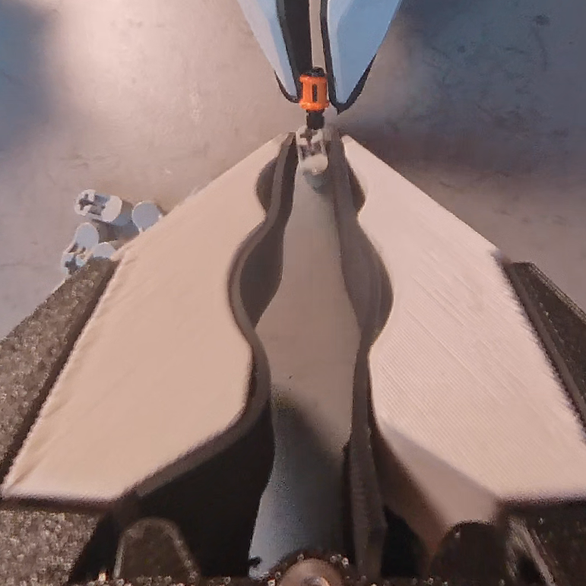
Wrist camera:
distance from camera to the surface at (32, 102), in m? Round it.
0.18
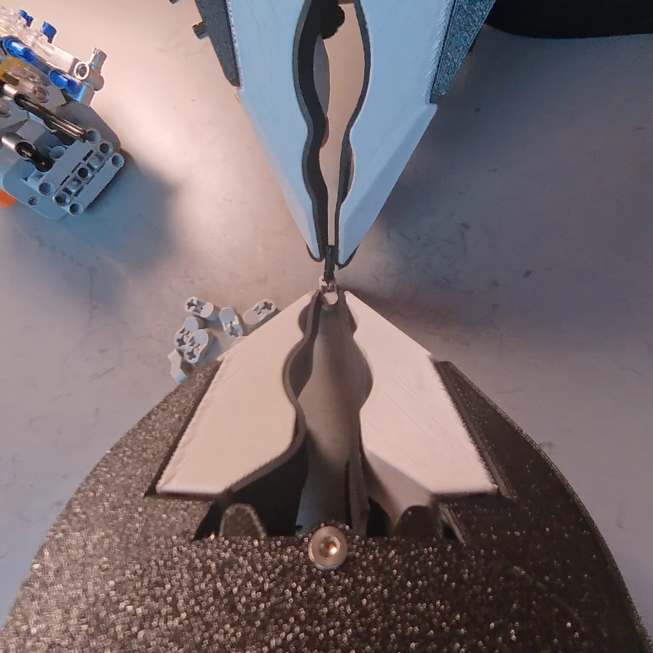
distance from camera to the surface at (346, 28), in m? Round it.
0.19
